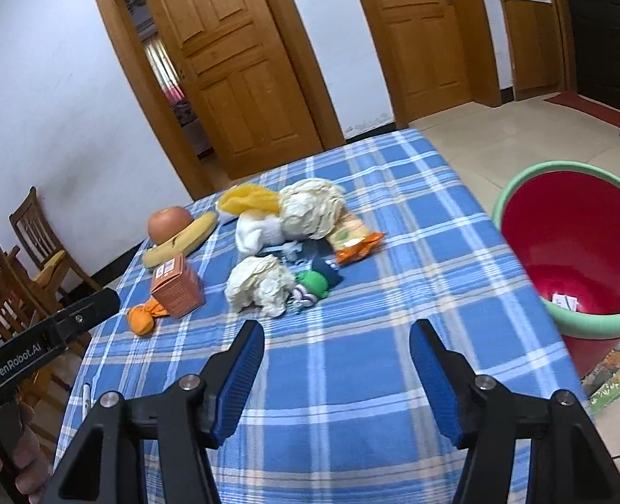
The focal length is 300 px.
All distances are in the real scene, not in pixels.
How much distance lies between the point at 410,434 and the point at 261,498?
10.7cm

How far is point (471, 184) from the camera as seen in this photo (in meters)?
1.160

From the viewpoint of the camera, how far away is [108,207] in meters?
1.522

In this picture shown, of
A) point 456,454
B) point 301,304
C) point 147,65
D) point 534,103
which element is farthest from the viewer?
point 534,103

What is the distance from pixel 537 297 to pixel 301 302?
192 mm

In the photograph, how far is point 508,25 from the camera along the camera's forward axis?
1.301m

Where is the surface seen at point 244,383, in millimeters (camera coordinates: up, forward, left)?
(-44, 92, 23)

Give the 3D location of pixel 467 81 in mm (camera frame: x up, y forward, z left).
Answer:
(1358, 1802, -1214)

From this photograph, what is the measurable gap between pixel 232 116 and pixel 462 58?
178.2 centimetres

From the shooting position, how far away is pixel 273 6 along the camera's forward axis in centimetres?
122.3

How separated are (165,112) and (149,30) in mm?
3482

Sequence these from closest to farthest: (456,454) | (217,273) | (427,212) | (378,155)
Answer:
1. (456,454)
2. (427,212)
3. (217,273)
4. (378,155)

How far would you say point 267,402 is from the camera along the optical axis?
197 millimetres

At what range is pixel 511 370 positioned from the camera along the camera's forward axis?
0.143 meters

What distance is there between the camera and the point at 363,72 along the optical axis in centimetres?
145.1

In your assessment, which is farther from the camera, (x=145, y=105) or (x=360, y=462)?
(x=145, y=105)

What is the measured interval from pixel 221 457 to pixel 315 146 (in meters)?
1.902

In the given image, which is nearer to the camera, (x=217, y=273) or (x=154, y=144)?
(x=217, y=273)

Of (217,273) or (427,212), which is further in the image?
(217,273)

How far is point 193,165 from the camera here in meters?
1.614

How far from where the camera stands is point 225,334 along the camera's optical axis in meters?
0.264

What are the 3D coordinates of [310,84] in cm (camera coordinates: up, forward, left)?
(92.2, 144.3, 1.2)

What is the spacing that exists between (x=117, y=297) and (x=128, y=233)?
1.835 m
